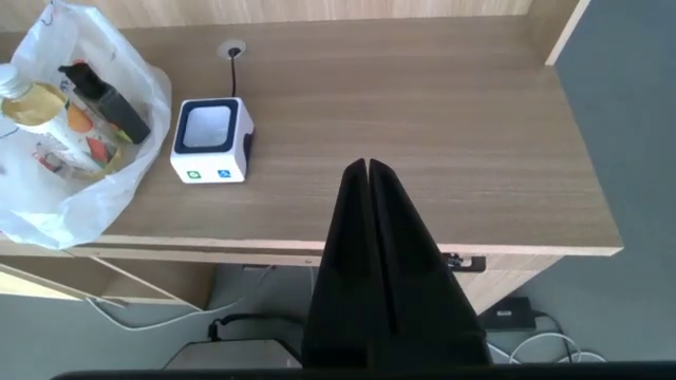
The spot at (x=618, y=40) vs the spot at (x=78, y=212): is the first one farther from the camera?
yes
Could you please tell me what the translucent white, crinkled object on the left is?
A plastic bag
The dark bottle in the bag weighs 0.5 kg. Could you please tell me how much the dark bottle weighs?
0.5 kg
At what distance from the camera does the spot at (x=281, y=324) appear (m)? Just the number.
1.010
Which is farther away in this picture, the spot at (x=310, y=118) or the spot at (x=320, y=27)?
spot at (x=320, y=27)
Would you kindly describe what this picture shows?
A black gripper reaches over a light wood-grain counter that holds a white plastic bag with bottles in it and a small white device with a dark-framed top, with a grey floor and some cables visible beyond.
Depth to the scanner @ (x=211, y=139), please. Give it in m. Just the number.
0.469
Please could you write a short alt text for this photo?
Wrist-camera view of a gripper above a wooden counter with a bag of bottles and a small white device.
